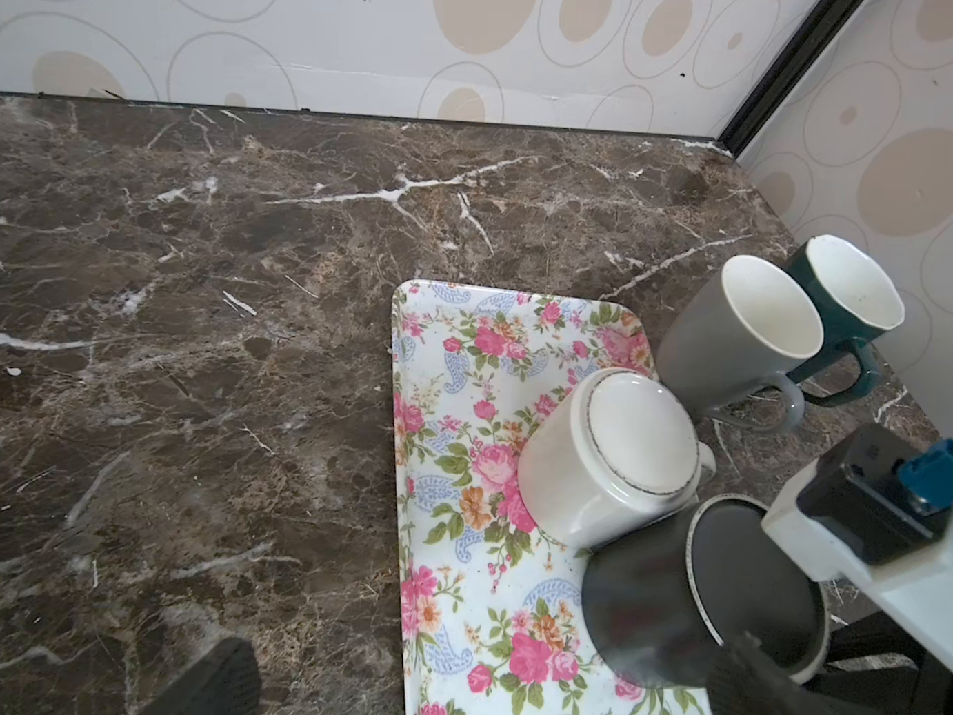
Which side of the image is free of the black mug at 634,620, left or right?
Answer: left
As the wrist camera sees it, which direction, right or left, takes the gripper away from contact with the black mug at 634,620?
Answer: left
